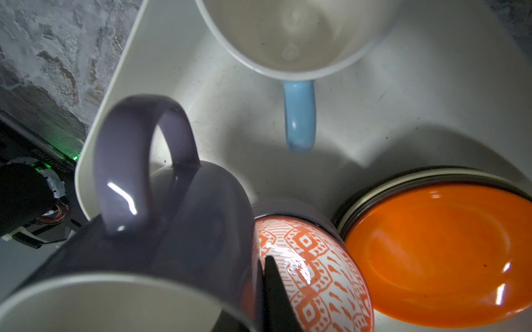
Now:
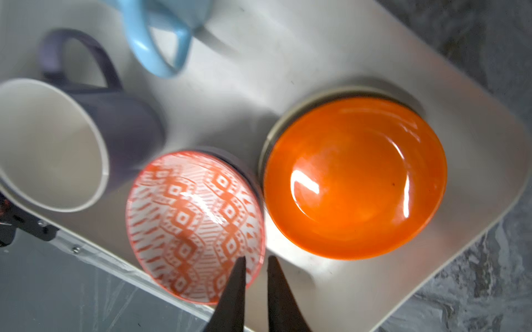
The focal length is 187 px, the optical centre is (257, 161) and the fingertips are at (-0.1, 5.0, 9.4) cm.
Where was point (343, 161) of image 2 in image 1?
[435, 237]
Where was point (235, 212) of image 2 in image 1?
[315, 275]
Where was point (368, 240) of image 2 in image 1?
[442, 311]
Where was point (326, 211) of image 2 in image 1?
[402, 276]
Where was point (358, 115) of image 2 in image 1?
[463, 200]
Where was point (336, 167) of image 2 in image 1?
[425, 241]
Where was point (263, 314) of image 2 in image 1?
out of view
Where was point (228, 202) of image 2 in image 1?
[308, 262]
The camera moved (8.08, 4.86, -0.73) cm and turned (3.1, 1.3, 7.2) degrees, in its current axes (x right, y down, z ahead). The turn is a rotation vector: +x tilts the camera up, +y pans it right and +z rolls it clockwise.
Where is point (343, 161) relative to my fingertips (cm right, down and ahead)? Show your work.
Same point in image 1: (435, 237)
Lens distortion: small
Without the rotation = (435, 237) rotated by (-3.1, -1.3, -7.2) degrees = (439, 224)
Parallax in x = 439 - 343 = 96 px
Pixels from centre = 439 - 257 = 182 px
Depth = (focal length * move right - pixels from centre * move ahead) / parallax = (187 * 8.08 - 182 * (-0.73)) / 96 = (1510.96 - (-132.86)) / 96 = 1643.82 / 96 = 17.1 cm
Right of the camera = (x - centre x) * depth / focal length = (343 - 257) * 17.1 / 187 = 7.9 cm
Down from the camera = (y - centre y) * depth / focal length = (161 - 161) * 17.1 / 187 = 0.0 cm
From the fingertips = (right, down, depth) - fingertips = (7.9, 0.0, 17.1) - (-0.1, 5.0, 9.4) = (8.0, -5.0, 7.7) cm
Between the fingers? no
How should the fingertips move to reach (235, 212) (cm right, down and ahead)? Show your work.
Same point in image 1: (315, 275)
Lens distortion: small
Without the rotation = (315, 275) rotated by (-3.1, -1.3, -7.2) degrees = (327, 280)
Parallax in x = 327 - 235 = 92 px
Pixels from centre = 327 - 257 = 70 px
Depth = (focal length * move right - pixels from centre * move ahead) / parallax = (187 * 8.08 - 70 * (-0.73)) / 92 = (1510.96 - (-51.1)) / 92 = 1562.06 / 92 = 17.0 cm
Right of the camera ~ -2.0 cm
Down from the camera ~ 4.4 cm
From the fingertips = (right, down, depth) - fingertips = (-2.0, 4.4, 17.0) - (-0.1, 5.0, 9.4) = (-1.9, -0.6, 7.6) cm
Between the fingers? no
